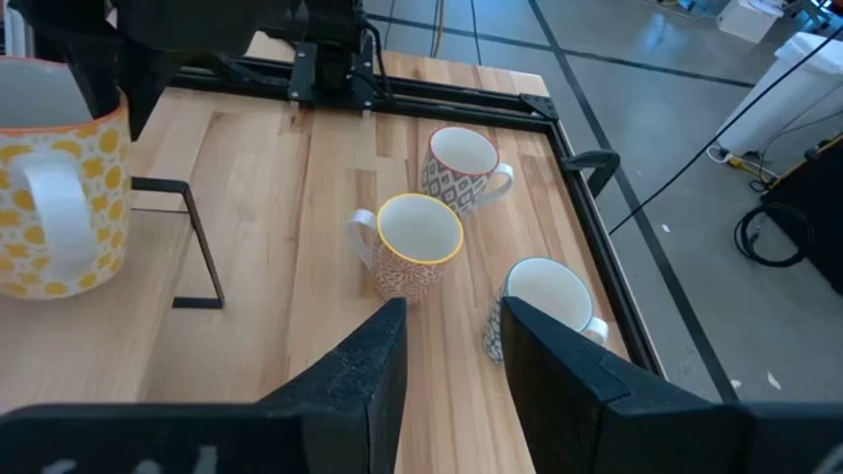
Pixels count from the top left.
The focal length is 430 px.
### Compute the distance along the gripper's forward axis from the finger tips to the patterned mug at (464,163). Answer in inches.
16.4 inches forward.

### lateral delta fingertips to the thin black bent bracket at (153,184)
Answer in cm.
Around 19.2 centimeters left.

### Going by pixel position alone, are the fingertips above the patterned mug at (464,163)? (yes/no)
No.

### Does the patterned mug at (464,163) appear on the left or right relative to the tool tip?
Right.

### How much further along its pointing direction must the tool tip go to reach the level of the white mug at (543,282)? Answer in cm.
28.4 centimeters or so.

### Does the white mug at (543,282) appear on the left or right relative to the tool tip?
For the white mug at (543,282), it's right.

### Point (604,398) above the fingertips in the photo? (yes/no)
No.

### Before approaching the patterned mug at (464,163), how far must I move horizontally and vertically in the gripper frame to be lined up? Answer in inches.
Move 1.7 inches right and 1.5 inches down.

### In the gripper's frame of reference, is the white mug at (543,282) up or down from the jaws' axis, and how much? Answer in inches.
You'd move 5.1 inches down.

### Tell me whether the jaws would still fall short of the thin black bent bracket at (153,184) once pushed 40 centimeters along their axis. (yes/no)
No.

